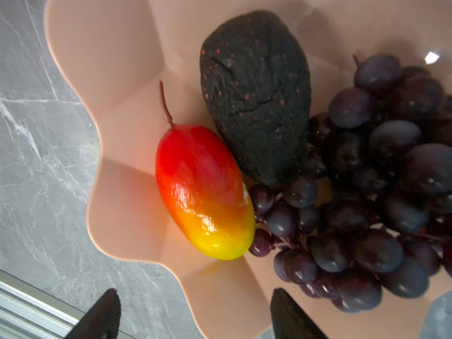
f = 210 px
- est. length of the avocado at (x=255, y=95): 8 centimeters
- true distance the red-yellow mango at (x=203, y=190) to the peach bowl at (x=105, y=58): 7 centimeters
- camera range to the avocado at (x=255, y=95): 10 centimeters
